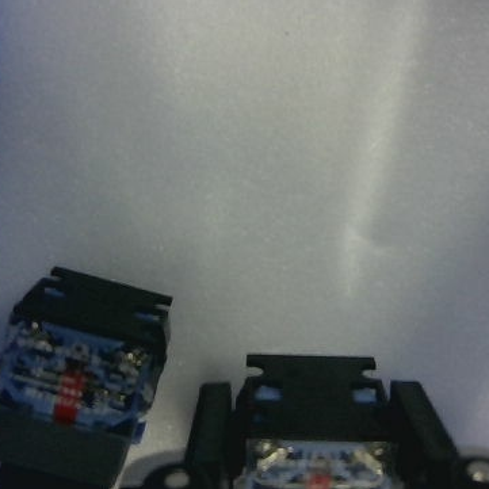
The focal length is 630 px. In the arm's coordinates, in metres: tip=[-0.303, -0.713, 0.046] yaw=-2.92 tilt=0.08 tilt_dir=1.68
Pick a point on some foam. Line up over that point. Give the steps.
Foam: at (356, 130)
Going straight down, the gripper lands at: (310, 419)
Error right in the image: about 0.013 m
Error up in the image: about 0.072 m
Image right, in the arm's axes = (cos(yaw), sin(yaw)) = (cos(-2.92), sin(-2.92)) = (-0.976, -0.220)
Image up, in the arm's axes = (-sin(yaw), cos(yaw)) = (0.220, -0.976)
Move = error right * image right + error up * image up = 0.013 * (-0.976, -0.220) + 0.072 * (0.220, -0.976) = (0.003, -0.073) m
Goal = tip + move = (-0.303, -0.713) + (0.003, -0.073) = (-0.300, -0.786) m
Distance to move = sqrt(0.003^2 + (-0.073)^2) = 0.073 m
Lined up to begin with (within 0.02 m)? 0.073 >= 0.02, so no
